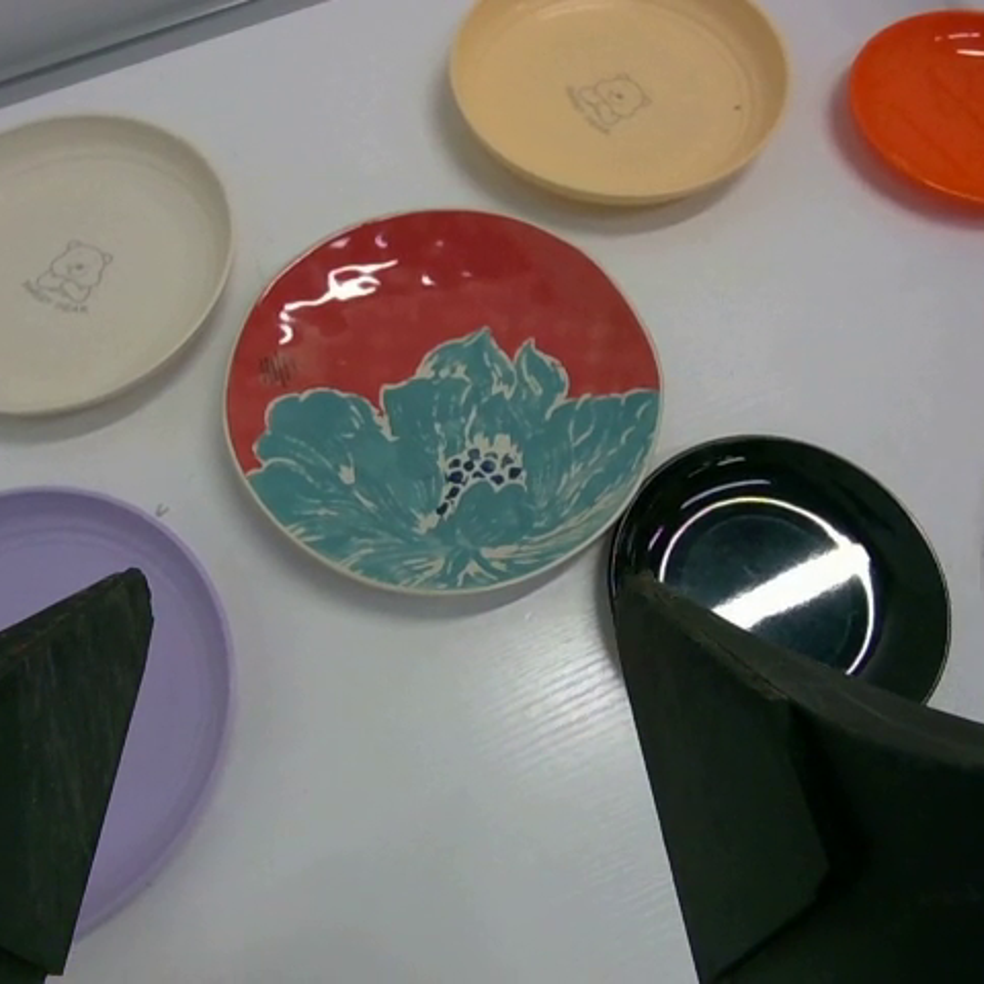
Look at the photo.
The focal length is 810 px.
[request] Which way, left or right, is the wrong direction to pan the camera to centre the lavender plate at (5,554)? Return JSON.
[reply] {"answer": "right"}
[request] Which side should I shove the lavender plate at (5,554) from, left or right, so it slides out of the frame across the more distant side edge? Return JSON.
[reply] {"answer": "left"}
